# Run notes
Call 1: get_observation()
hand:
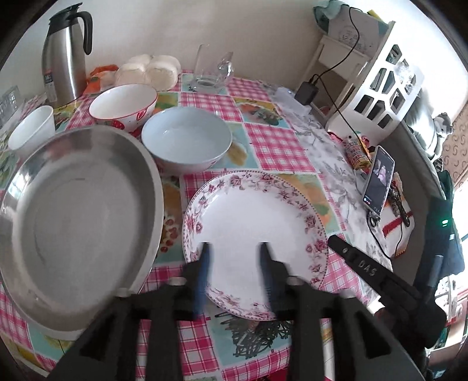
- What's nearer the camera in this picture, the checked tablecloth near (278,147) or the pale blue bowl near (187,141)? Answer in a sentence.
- Weighing the checked tablecloth near (278,147) against the pale blue bowl near (187,141) for camera distance, the nearer is the pale blue bowl.
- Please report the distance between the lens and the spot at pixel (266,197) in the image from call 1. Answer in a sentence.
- The depth of the spot at pixel (266,197) in the image from call 1 is 9.6 in.
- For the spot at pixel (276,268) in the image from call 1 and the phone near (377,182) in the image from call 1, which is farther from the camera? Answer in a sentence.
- Of the pair the spot at pixel (276,268) in the image from call 1 and the phone near (377,182) in the image from call 1, the one farther out is the phone near (377,182) in the image from call 1.
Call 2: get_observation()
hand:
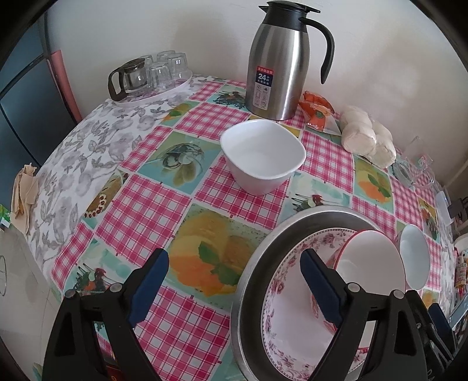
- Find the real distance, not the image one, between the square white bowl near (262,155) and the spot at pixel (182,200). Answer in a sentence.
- The segment joining the square white bowl near (262,155) and the spot at pixel (182,200) has a length of 6.0 in.
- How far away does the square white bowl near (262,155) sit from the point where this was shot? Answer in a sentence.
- The image puts the square white bowl near (262,155) at a depth of 11.8 in.
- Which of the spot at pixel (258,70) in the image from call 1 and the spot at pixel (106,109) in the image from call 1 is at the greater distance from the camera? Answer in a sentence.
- Between the spot at pixel (258,70) in the image from call 1 and the spot at pixel (106,109) in the image from call 1, the one lying at greater depth is the spot at pixel (258,70) in the image from call 1.
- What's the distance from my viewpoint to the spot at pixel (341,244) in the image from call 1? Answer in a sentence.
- The spot at pixel (341,244) in the image from call 1 has a depth from the camera of 6.9 in.
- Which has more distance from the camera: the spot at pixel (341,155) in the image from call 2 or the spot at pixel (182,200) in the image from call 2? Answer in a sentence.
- Measured from the camera, the farther of the spot at pixel (182,200) in the image from call 2 and the spot at pixel (341,155) in the image from call 2 is the spot at pixel (341,155) in the image from call 2.
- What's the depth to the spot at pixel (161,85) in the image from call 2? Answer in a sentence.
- Looking through the camera, the spot at pixel (161,85) in the image from call 2 is about 15.7 in away.
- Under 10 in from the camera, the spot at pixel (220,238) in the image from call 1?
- Yes
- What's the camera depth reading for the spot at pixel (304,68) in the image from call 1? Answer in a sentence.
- The depth at the spot at pixel (304,68) in the image from call 1 is 20.8 in.
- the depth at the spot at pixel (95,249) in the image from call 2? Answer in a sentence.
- From the lens, the spot at pixel (95,249) in the image from call 2 is about 8.2 in away.
